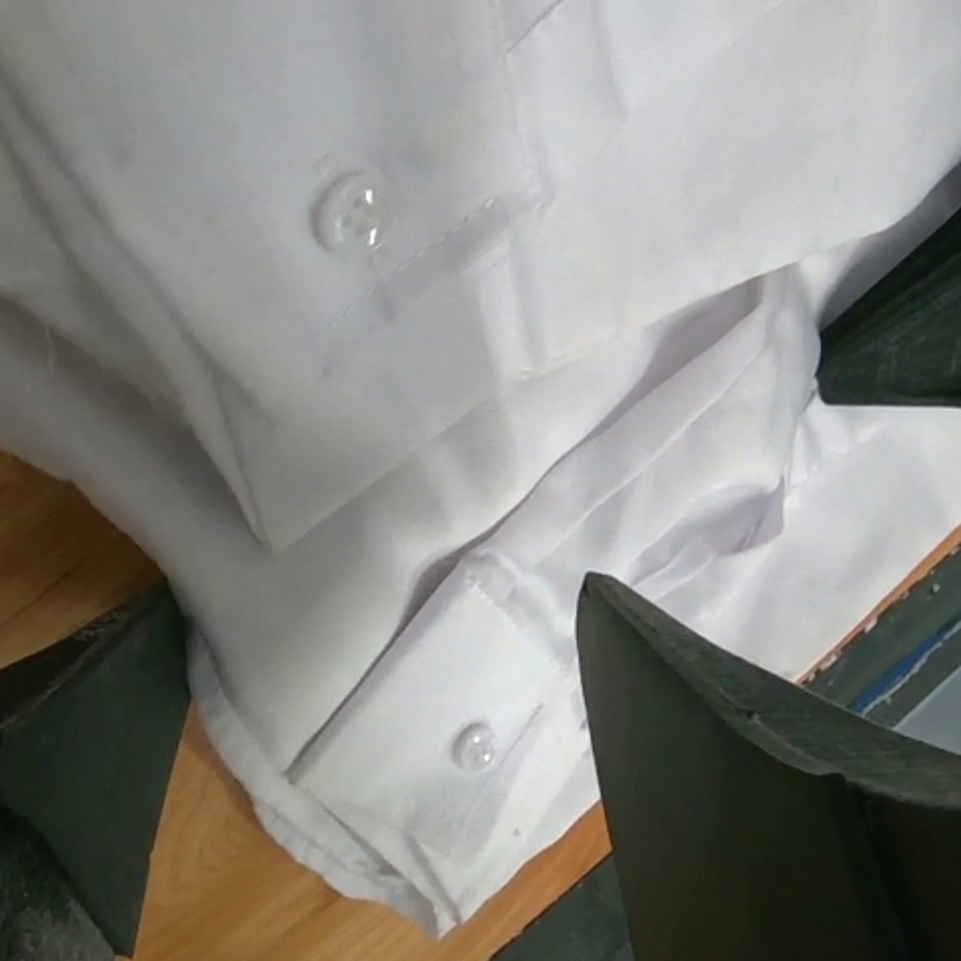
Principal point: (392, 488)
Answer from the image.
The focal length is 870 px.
<question>What are the components, in centimetres, of the vector that starts at the fingertips and ends at the button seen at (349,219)? Use camera axes x right, y down, z forward.</question>
<answer>(-0.4, -5.2, -3.9)</answer>
